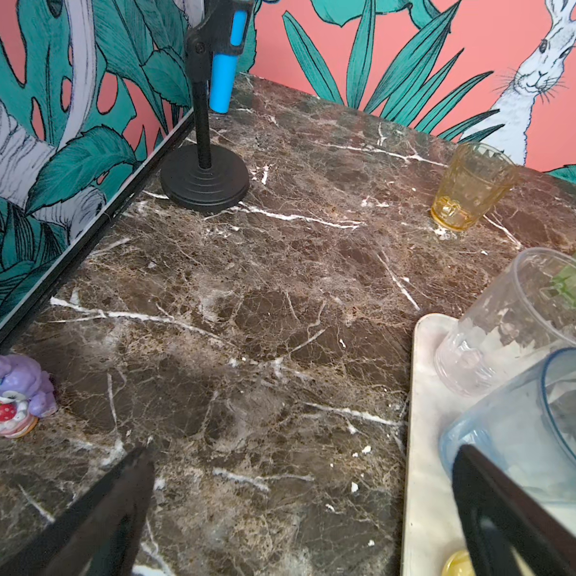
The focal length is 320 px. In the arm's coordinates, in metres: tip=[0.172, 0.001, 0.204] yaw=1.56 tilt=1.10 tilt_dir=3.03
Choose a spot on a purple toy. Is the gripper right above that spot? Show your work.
Purple toy: pixel (13, 378)
Going straight down, the gripper lands at: (248, 504)
Error right in the image ≈ -0.171 m
Error up in the image ≈ 0.066 m
Image right, in the arm's axes = (cos(yaw), sin(yaw)) = (cos(1.56), sin(1.56)) = (0.011, 1.000)
Image up, in the arm's axes = (-sin(yaw), cos(yaw)) = (-1.000, 0.011)
Move = error right × image right + error up × image up = -0.171 × (0.011, 1.000) + 0.066 × (-1.000, 0.011) = (-0.068, -0.170) m
Goal = tip + move = (0.172, 0.001) + (-0.068, -0.170) = (0.104, -0.169) m
Distance to move = √((-0.068)² + (-0.170)²) = 0.183 m
Lined up (within 0.02 m)? 0.183 ≥ 0.02, so no
